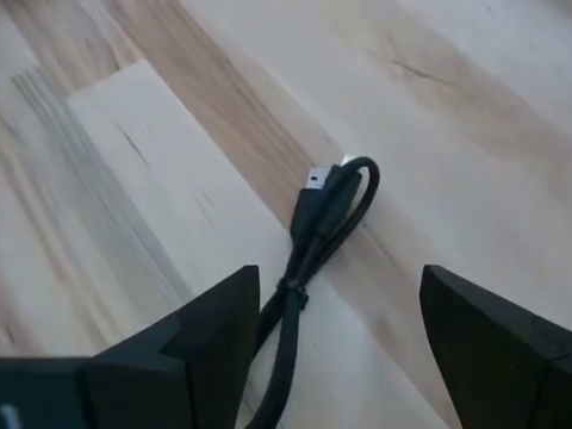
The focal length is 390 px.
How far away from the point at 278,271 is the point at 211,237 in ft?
0.106

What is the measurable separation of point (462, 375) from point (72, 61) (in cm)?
23.6

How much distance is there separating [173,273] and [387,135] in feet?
0.378

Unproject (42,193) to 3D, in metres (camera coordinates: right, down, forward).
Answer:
(-0.110, -0.009, 0.179)

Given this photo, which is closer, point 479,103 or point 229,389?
point 229,389

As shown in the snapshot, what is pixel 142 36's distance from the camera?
21.9cm

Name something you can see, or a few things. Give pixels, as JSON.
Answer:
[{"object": "black cable", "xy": [318, 232]}]

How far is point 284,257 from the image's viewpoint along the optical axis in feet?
0.521

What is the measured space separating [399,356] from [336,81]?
13.5 cm

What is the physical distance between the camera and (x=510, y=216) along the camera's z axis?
0.161 metres

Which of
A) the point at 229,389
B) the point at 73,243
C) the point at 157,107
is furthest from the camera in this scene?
the point at 157,107

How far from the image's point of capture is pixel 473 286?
8.9cm

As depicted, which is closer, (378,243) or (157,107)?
(378,243)

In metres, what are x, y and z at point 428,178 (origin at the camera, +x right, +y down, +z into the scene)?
(0.065, -0.016, 0.171)

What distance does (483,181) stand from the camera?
0.168 metres

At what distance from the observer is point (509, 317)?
0.234 ft

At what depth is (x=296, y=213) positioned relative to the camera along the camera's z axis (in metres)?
0.156

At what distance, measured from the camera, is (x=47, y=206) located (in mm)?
175
